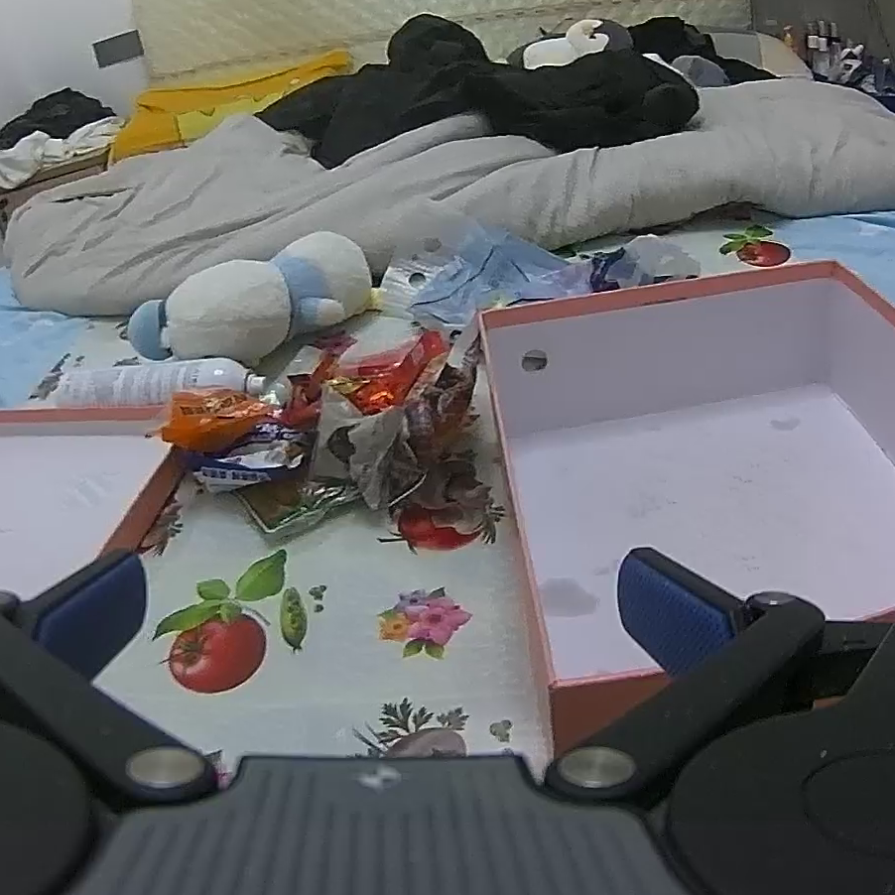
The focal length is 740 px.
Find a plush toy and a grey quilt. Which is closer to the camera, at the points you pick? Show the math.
Plush toy: at (235, 310), depth ≈ 70.3 cm
Grey quilt: at (98, 247), depth ≈ 109.0 cm
Depths: 70.3 < 109.0
Answer: plush toy
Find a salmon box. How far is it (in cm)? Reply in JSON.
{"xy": [770, 431], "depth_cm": 52.4}
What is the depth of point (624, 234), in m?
0.88
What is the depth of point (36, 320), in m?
1.01
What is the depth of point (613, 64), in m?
1.07
